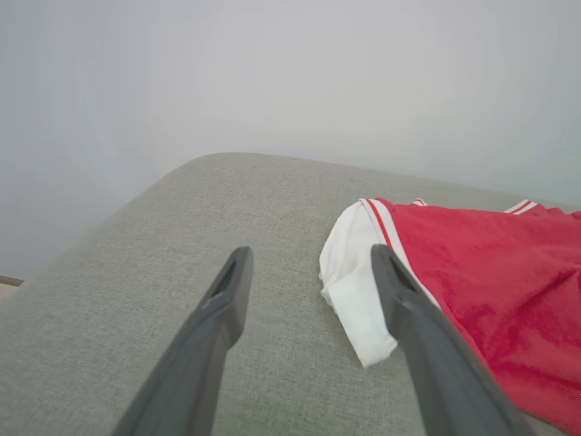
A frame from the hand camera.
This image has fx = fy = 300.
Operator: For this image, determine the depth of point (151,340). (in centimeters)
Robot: approximately 21.8 cm
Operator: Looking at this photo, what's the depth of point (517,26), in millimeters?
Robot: approximately 404 mm
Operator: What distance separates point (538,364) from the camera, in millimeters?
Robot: approximately 169 mm
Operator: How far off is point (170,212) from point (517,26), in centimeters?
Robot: approximately 55.6 cm
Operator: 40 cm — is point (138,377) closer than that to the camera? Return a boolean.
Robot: true
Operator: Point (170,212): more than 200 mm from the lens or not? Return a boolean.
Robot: true
